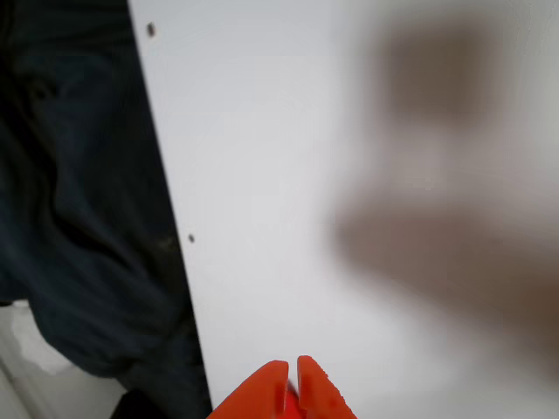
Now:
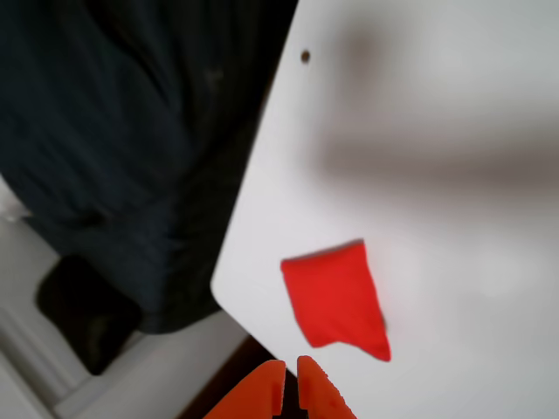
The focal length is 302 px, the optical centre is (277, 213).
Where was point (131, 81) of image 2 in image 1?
[105, 265]
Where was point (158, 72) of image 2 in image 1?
[121, 254]
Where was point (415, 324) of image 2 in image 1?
out of view
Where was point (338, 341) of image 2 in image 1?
out of view
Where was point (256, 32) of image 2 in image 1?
hidden
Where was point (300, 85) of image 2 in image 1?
[197, 258]
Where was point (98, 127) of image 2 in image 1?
[96, 301]
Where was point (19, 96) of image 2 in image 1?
[40, 291]
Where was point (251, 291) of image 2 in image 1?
out of view
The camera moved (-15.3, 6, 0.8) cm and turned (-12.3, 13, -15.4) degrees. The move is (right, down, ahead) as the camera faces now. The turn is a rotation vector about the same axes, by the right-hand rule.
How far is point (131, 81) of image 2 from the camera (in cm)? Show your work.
Same point in image 1: (105, 265)
Lens distortion: small
With the camera's turn undone = (105, 265) rotated by (12.3, -13, 15.4) degrees = (-2, 137)
Parallax in x = -2 − 131 = -133 px
Pixels from centre = -2 − 277 = -279 px
Depth = (focal length × move right − pixels from centre × move ahead) ÷ parallax = (302 × (-15.3) − (-279) × 0.8) ÷ (-133) = (-4620.6 − (-223.2)) ÷ (-133) = -4397.4 ÷ (-133) = 33.1 cm
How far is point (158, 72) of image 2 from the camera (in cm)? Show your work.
Same point in image 1: (121, 254)
Lens distortion: small
With the camera's turn undone = (121, 254) rotated by (12.3, -13, 15.4) degrees = (22, 130)
Parallax in x = 22 − 158 = -136 px
Pixels from centre = 22 − 277 = -255 px
Depth = (focal length × move right − pixels from centre × move ahead) ÷ parallax = (302 × (-15.3) − (-255) × 0.8) ÷ (-136) = (-4620.6 − (-204)) ÷ (-136) = -4416.6 ÷ (-136) = 32.5 cm
